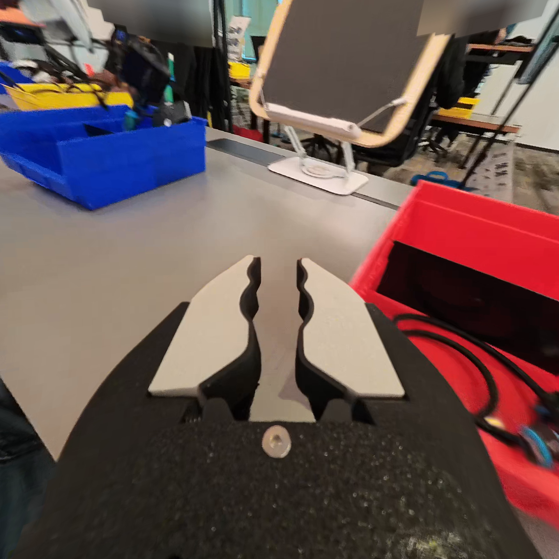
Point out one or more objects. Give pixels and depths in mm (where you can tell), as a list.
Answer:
- red bin [484,224]: 307 mm
- white stand [326,169]: 618 mm
- black cable [472,357]
- blue bin [121,157]: 381 mm
- grey table [151,257]: 316 mm

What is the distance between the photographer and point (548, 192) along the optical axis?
2.819 meters

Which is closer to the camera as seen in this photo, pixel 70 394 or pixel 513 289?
pixel 70 394

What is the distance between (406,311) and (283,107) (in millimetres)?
451

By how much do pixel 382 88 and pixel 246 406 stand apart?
51.8 centimetres

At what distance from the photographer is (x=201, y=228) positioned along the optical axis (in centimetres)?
37.8

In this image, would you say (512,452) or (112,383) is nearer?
(112,383)

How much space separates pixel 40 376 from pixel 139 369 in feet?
0.691

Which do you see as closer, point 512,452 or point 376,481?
point 376,481

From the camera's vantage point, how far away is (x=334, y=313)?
0.289 feet

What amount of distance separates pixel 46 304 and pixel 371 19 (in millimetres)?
641

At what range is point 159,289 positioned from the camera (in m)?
0.275

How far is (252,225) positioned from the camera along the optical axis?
1.307 feet

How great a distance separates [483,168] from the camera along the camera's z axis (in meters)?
1.825

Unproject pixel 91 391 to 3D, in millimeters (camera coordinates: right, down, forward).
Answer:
(-152, 90, 190)

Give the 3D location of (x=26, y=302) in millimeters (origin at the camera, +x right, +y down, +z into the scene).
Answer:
(-265, 24, 246)

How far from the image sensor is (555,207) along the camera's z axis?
2474 millimetres

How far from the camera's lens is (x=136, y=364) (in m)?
0.068
